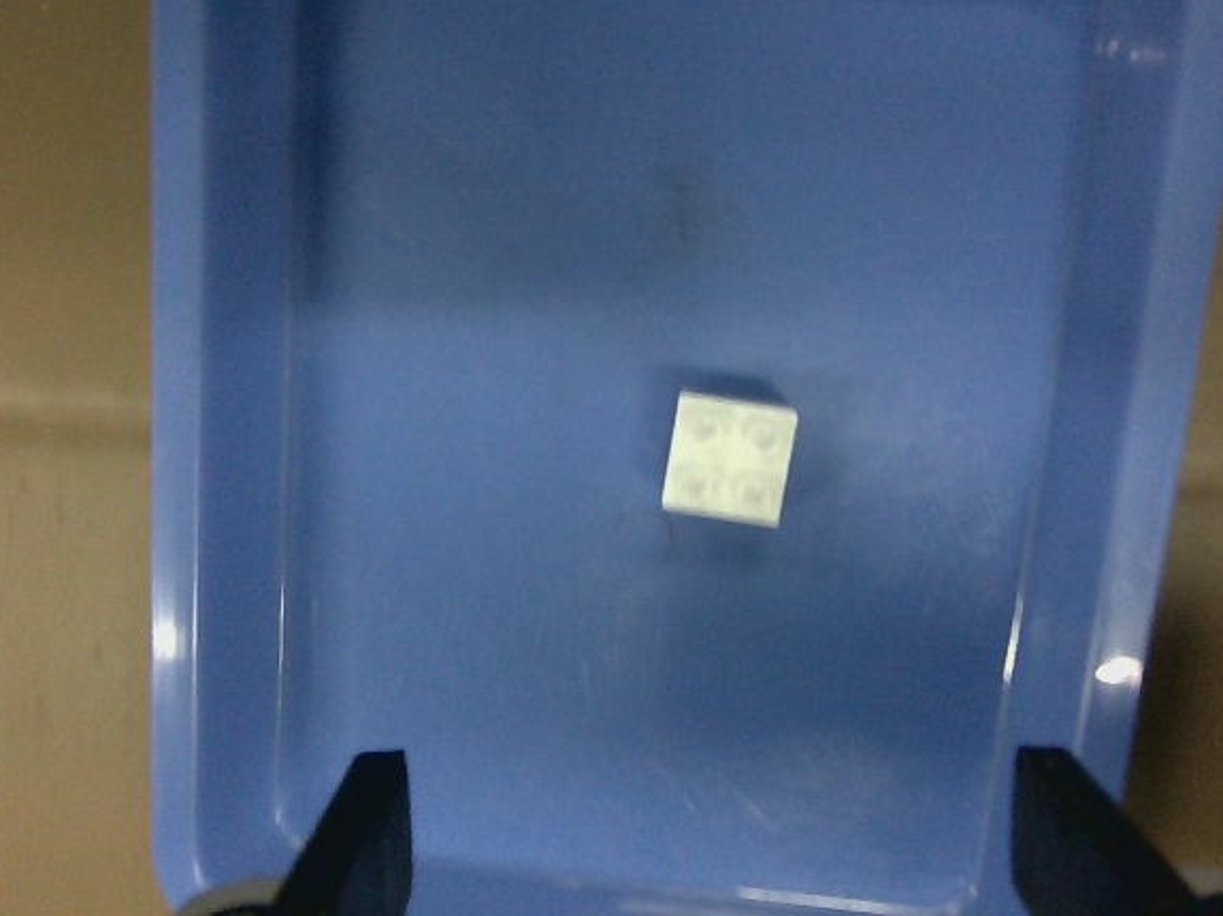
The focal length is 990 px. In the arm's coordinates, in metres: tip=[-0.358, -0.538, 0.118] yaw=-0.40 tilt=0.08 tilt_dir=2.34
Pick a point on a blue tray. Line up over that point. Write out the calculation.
Blue tray: at (540, 165)
Going straight down, the gripper lands at: (719, 567)
Gap right in the image ≈ -0.049 m
Gap up in the image ≈ 0.117 m
Image right, in the arm's axes = (cos(yaw), sin(yaw)) = (cos(-0.40), sin(-0.40)) = (0.921, -0.389)
Image up, in the arm's axes = (-sin(yaw), cos(yaw)) = (0.389, 0.921)
Move = gap right × image right + gap up × image up = -0.049 × (0.921, -0.389) + 0.117 × (0.389, 0.921) = (0.000, 0.127) m
Goal = tip + move = (-0.358, -0.538) + (0.000, 0.127) = (-0.358, -0.411) m
Length of the move = √(0.000² + 0.127²) = 0.127 m
Lined up before the move (within 0.02 m)? 0.127 ≥ 0.02, so no
